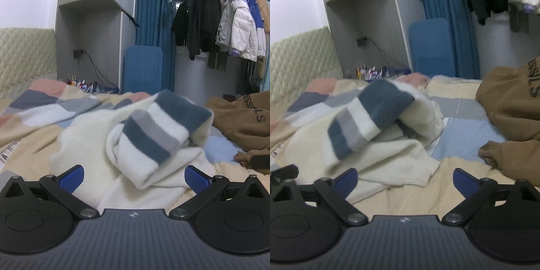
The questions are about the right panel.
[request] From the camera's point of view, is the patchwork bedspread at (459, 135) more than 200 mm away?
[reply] Yes.
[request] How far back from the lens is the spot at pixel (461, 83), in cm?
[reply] It's about 65.4 cm away.
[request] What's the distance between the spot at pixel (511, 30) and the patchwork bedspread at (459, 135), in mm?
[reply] Straight line: 1767 mm.
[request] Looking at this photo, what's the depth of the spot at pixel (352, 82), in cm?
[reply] I'd say 83.1 cm.
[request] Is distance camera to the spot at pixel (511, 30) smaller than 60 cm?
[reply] No.
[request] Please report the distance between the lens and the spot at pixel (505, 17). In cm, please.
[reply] Around 126.7 cm.
